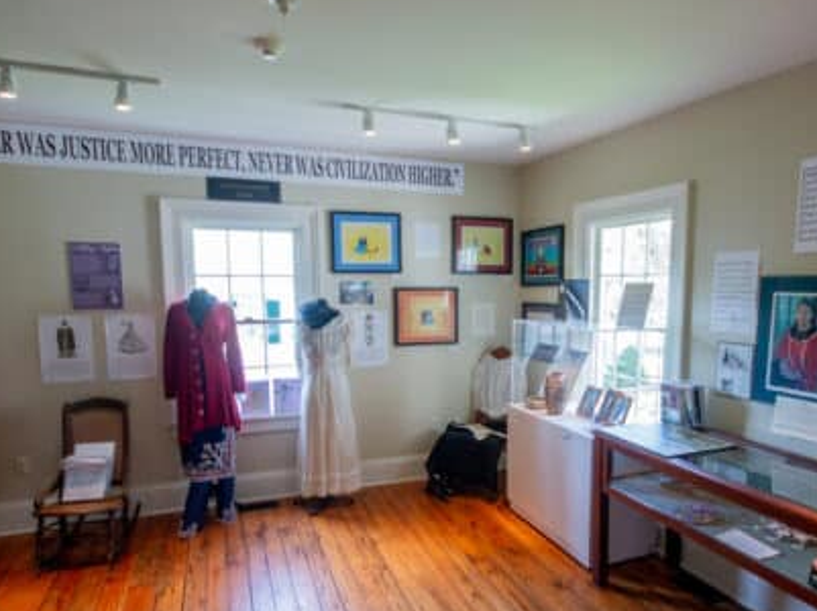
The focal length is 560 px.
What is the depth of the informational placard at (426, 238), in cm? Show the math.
Edge pixels: (429, 220), (429, 260)
Real size ≈ 30.0 cm
Size in pixels = 260 − 220 = 40 px
Depth = focal length × real size ÷ size in pixels = 560 × 30.0 ÷ 40 = 420.0 cm
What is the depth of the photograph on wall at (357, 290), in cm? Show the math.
Edge pixels: (338, 292), (375, 292)
Real size ≈ 26.9 cm
Size in pixels = 375 − 338 = 37 px
Depth = focal length × real size ÷ size in pixels = 560 × 26.9 ÷ 37 = 407.1 cm
